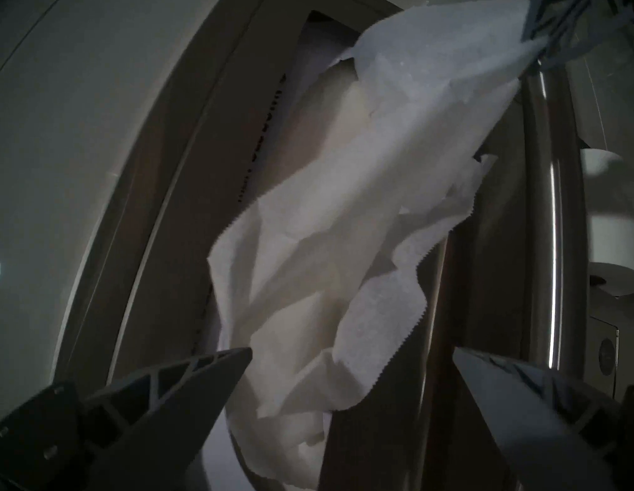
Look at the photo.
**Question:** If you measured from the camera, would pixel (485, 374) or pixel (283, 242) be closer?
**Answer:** That would be pixel (485, 374).

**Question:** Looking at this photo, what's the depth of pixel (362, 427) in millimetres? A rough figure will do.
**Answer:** It's about 157 mm away.

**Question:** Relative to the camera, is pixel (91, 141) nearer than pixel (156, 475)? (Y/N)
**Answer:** N.

